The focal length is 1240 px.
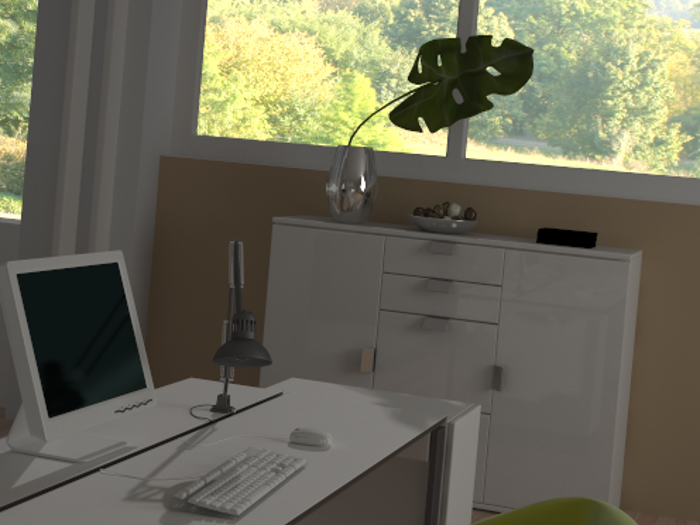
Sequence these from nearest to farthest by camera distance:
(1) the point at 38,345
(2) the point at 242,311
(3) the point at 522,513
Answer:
(3) the point at 522,513, (1) the point at 38,345, (2) the point at 242,311

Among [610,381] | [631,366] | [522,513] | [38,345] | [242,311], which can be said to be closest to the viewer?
[522,513]

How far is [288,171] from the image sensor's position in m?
5.67

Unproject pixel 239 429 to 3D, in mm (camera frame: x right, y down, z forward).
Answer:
(-275, 416, 3176)

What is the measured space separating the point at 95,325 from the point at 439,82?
269 centimetres

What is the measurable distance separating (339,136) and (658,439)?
1.95 m

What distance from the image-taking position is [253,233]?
5.76 metres

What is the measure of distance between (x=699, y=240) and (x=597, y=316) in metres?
0.60

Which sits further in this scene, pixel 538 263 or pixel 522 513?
pixel 538 263

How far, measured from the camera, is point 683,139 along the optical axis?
5.17m

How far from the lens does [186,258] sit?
5.88m

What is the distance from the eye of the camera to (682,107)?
5.17 meters

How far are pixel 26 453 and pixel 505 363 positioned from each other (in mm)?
2566

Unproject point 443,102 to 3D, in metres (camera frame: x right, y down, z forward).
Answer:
(0.39, -0.67, 5.17)

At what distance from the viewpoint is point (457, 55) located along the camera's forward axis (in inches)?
204

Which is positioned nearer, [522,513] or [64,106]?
[522,513]

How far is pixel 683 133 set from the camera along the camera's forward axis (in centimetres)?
517

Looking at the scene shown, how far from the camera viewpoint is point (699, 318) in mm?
5095

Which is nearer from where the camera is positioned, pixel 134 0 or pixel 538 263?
pixel 538 263

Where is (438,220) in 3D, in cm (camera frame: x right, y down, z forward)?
(36, -17, 508)

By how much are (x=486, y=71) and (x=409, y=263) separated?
86 centimetres

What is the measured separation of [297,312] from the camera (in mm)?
5296

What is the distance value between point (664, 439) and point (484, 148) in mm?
1461
